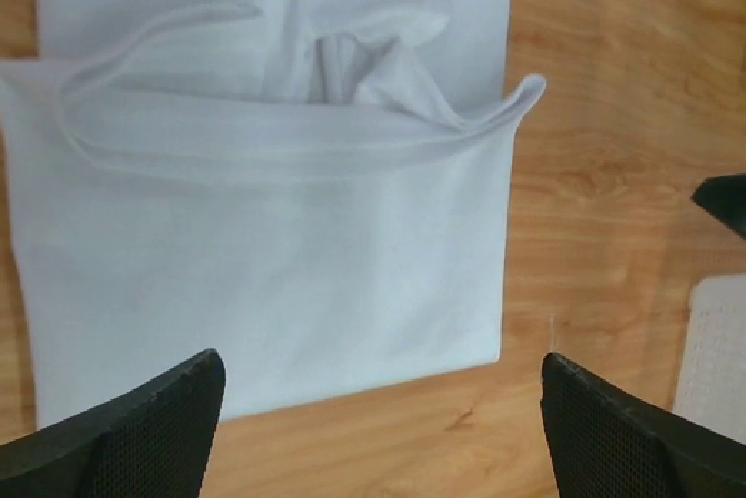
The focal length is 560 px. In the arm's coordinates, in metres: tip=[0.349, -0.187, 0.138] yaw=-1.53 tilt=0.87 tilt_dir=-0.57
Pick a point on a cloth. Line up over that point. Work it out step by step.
Cloth: pixel (252, 176)
Where the gripper would land: (231, 299)
Offset right in the picture ≈ 0.013 m
Offset up in the picture ≈ 0.053 m
Picture right, in the arm's axes = (cos(yaw), sin(yaw)) = (cos(-1.53), sin(-1.53)) = (0.041, -0.999)
Picture up, in the arm's axes = (-sin(yaw), cos(yaw)) = (0.999, 0.041)
Move = offset right * picture right + offset up * picture up = 0.013 * (0.041, -0.999) + 0.053 * (0.999, 0.041) = (0.053, -0.011) m
New position = tip + move = (0.349, -0.187) + (0.053, -0.011) = (0.402, -0.198) m
Distance to move = sqrt(0.053^2 + (-0.011)^2) = 0.054 m
Already lined up (within 0.02 m)? 0.054 >= 0.02, so no
